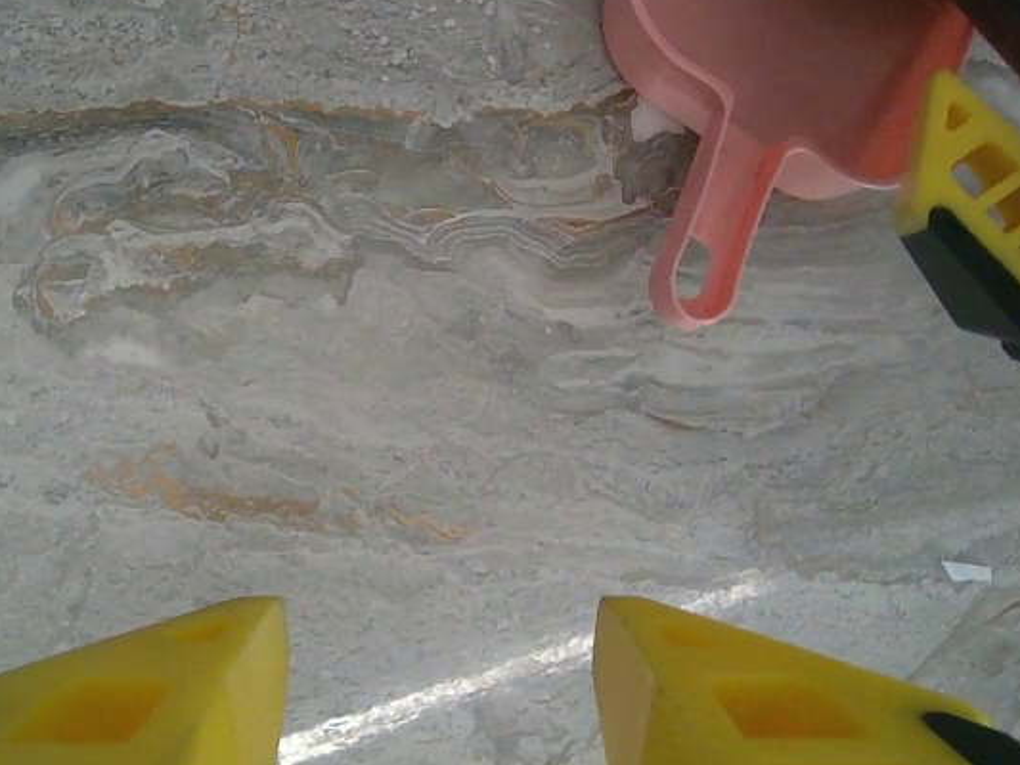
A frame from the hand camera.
Can the hand, opened 6.1 cm, get around the handle located at column 733, row 173?
Yes.
Give the depth of the handle located at column 733, row 173 relative to the camera.
24.8 cm.
Estimate how far from the lens the pink dustpan located at column 754, row 25 is.
26.1 cm.
